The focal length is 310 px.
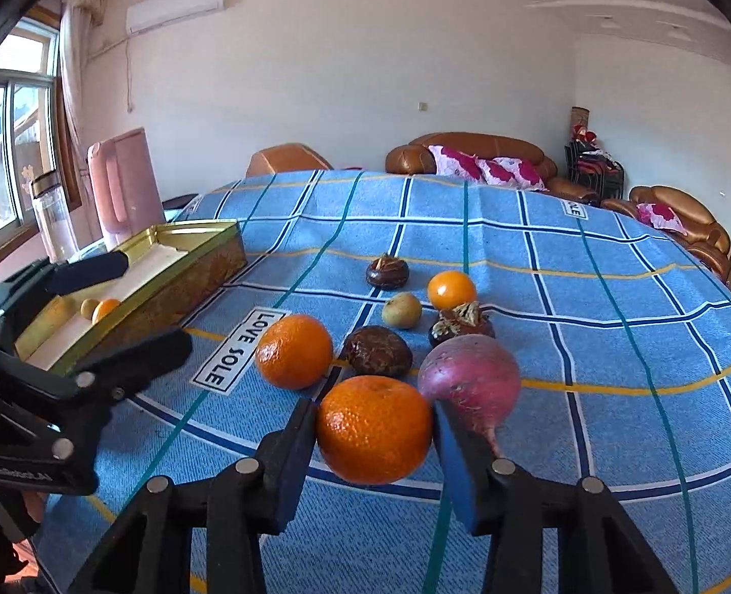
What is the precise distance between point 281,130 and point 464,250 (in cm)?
243.0

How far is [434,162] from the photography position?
233.8cm

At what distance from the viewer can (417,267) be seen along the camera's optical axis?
0.309m

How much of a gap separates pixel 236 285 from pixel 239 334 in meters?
0.087

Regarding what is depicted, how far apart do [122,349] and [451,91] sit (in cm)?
329.8

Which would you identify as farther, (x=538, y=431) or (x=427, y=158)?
(x=427, y=158)

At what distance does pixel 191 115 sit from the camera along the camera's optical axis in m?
1.863

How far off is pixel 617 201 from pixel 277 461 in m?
3.523

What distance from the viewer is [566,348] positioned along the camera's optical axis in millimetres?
194

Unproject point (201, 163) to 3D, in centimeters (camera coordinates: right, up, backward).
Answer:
(-130.9, 109.9, -209.3)

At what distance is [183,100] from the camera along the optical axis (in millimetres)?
1766

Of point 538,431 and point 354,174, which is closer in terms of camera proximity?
point 538,431

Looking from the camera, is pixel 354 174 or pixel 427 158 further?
pixel 427 158

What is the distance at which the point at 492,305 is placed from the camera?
0.793ft

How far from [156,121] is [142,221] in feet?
7.224

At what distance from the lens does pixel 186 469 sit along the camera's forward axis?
129mm

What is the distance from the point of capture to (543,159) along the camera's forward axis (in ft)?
9.334

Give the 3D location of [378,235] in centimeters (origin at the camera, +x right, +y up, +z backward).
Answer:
(1.6, 7.5, -37.1)

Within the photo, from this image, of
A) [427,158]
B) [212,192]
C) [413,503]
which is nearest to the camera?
[413,503]

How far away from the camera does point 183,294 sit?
25.5 cm

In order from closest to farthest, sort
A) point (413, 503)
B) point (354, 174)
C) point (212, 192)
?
1. point (413, 503)
2. point (354, 174)
3. point (212, 192)

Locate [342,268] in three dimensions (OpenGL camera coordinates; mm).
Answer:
(-23, 29, -312)

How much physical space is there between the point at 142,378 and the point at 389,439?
0.292ft
